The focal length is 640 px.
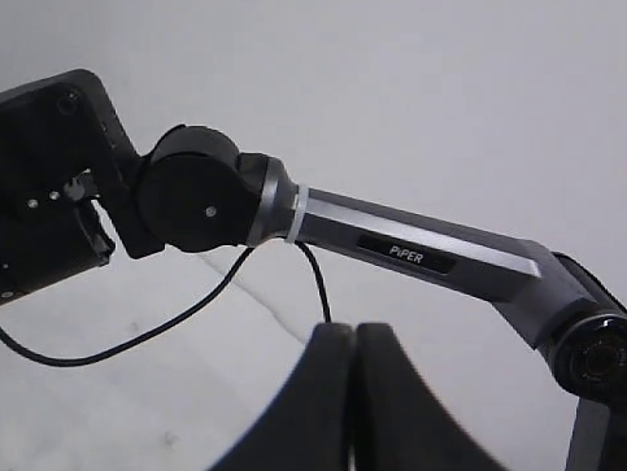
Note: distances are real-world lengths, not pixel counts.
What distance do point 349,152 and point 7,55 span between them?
0.51m

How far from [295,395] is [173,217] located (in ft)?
0.95

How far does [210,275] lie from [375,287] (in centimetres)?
22.8

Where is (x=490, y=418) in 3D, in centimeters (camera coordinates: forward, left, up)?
(84.1, -22.8, -23.5)

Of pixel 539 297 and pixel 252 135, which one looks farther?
pixel 252 135

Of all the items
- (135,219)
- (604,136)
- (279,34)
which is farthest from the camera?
(279,34)

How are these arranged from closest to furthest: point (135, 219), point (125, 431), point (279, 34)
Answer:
point (135, 219) → point (125, 431) → point (279, 34)

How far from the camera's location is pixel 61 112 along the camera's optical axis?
1.079 ft

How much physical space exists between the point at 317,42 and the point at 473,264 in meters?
0.46

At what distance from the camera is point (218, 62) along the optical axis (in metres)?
0.81

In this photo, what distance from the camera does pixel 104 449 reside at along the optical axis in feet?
1.81

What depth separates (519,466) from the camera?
2.770 feet

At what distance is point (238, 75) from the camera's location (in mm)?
809

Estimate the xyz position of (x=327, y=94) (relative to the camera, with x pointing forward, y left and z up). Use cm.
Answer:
(77.6, -1.7, 17.4)

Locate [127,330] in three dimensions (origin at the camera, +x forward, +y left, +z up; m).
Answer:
(0.691, 0.194, -0.098)

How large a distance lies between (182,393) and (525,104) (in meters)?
0.47

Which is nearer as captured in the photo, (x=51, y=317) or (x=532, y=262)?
(x=532, y=262)

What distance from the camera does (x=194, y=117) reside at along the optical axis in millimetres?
844

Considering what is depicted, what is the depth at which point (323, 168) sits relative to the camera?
2.637 feet

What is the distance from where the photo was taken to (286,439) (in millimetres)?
80

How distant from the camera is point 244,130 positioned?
0.82m

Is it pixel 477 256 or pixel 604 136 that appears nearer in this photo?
pixel 477 256

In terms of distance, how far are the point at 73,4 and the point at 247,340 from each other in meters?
0.50
